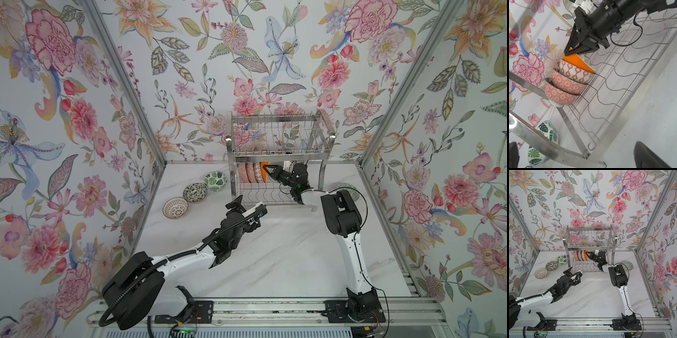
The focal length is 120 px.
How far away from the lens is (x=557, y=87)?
318mm

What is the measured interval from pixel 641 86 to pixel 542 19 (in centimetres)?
43.3

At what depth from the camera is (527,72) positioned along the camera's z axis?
0.471 meters

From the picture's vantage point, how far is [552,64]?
513 mm

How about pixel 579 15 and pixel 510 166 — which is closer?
pixel 510 166

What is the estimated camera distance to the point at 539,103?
53.7 centimetres

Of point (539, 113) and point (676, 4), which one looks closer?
point (676, 4)

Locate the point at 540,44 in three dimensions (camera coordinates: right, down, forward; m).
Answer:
(-0.220, -0.155, 0.463)

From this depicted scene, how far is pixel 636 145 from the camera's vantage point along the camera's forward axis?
0.101 meters

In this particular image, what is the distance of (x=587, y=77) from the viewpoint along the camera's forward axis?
1.067 feet

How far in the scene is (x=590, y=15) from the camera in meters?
0.242

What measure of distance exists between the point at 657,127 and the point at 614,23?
0.196m

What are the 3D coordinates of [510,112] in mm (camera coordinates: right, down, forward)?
(-123, 40, 161)

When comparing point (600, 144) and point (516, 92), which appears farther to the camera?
point (516, 92)

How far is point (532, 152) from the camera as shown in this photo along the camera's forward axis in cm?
35.6

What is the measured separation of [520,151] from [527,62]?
376mm

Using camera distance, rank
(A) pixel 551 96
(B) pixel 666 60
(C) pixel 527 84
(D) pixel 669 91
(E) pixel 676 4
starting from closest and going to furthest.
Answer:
(E) pixel 676 4 → (B) pixel 666 60 → (D) pixel 669 91 → (A) pixel 551 96 → (C) pixel 527 84

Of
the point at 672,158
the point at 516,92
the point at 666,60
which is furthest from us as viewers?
the point at 516,92

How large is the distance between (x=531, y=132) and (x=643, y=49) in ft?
1.070

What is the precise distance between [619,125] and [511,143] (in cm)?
17.7

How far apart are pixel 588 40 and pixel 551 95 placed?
169 mm

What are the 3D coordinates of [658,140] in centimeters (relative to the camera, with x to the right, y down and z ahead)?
(11.1, 9.1, 22.5)

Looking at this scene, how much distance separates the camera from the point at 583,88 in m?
0.338
